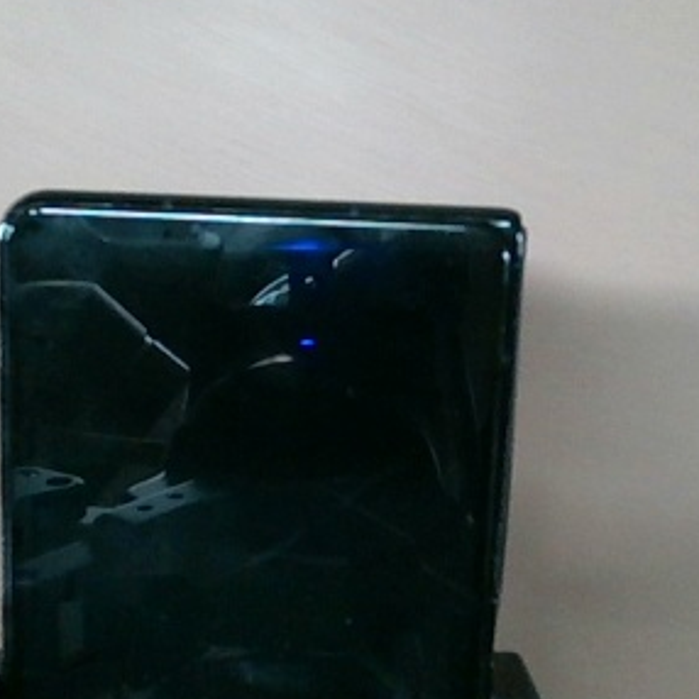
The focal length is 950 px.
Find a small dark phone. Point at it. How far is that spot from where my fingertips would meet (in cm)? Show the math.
Where the fingertips would meet: pixel (246, 689), depth ≈ 16.4 cm
Small dark phone: pixel (257, 392), depth ≈ 12.2 cm
Forward = object depth − fingertip depth = 12.2 − 16.4 = -4.2 cm
Right of the fingertips ≈ 0.4 cm
Down from the fingertips ≈ -5.4 cm
Straight-line distance = √(forward² + right² + down²) = √((-4.2)² + 0.4² + (-5.4)²) = 6.9 cm
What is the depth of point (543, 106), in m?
0.186
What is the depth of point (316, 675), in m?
0.126
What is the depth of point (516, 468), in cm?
19.7
